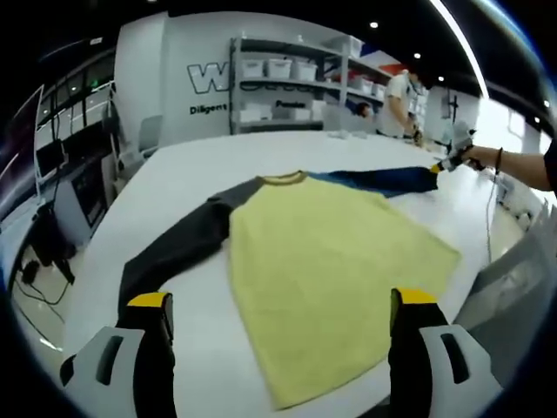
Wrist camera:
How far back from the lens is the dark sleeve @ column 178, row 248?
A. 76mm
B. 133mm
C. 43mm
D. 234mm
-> D. 234mm
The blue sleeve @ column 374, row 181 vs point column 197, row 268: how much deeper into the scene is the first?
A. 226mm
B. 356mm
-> A. 226mm
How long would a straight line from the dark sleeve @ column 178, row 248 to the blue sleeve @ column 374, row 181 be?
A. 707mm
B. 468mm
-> B. 468mm
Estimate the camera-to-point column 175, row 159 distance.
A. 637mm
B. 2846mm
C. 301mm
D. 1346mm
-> A. 637mm
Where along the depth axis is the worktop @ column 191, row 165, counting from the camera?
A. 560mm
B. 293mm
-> A. 560mm
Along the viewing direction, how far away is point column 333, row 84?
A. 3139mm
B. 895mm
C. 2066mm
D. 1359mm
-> C. 2066mm
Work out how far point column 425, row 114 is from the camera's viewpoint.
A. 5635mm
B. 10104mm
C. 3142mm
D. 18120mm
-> C. 3142mm
